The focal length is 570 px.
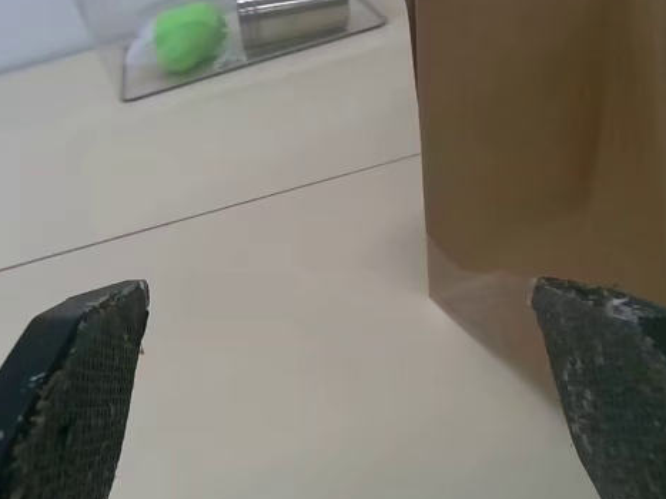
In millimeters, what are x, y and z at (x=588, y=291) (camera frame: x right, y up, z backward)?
(40, -7, -90)

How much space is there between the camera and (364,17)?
0.48 meters

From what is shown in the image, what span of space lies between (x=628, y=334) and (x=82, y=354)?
0.233ft

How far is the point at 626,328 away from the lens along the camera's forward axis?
76 mm

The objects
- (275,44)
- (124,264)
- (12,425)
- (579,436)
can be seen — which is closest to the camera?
(12,425)

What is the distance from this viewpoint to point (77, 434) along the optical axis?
2.69 inches

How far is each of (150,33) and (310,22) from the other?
13.2 centimetres

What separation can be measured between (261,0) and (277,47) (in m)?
0.04

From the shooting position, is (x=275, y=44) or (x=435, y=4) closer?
(x=435, y=4)

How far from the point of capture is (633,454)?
0.07 meters

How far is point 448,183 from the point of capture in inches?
7.81

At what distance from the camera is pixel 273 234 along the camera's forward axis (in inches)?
11.41

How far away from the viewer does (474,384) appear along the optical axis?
0.665 ft

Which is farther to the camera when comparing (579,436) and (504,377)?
(504,377)

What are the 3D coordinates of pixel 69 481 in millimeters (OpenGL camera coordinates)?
(-32, -28, -66)

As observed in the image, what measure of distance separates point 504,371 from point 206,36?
376 mm

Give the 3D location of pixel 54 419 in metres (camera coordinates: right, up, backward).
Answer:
(-0.032, -0.020, -0.063)

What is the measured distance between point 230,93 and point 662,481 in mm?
412

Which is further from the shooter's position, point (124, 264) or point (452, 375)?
point (124, 264)

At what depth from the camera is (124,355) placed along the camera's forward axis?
0.292 feet

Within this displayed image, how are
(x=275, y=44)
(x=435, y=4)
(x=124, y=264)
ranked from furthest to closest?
(x=275, y=44), (x=124, y=264), (x=435, y=4)

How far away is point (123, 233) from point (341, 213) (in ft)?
0.41

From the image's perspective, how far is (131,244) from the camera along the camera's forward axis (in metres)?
0.30
